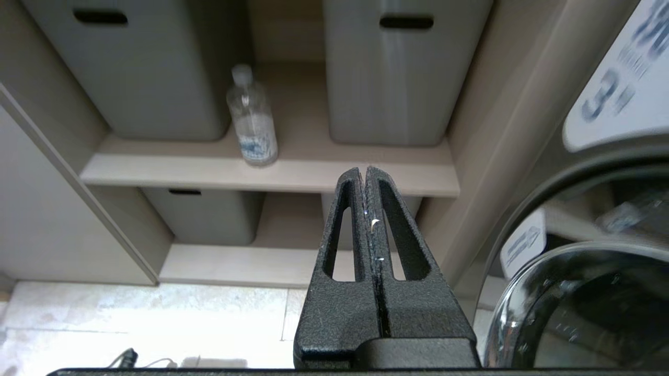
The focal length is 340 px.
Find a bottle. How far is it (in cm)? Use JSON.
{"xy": [247, 97], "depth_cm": 56.8}
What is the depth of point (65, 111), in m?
0.611
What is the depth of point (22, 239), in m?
0.792
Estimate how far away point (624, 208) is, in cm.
28.7
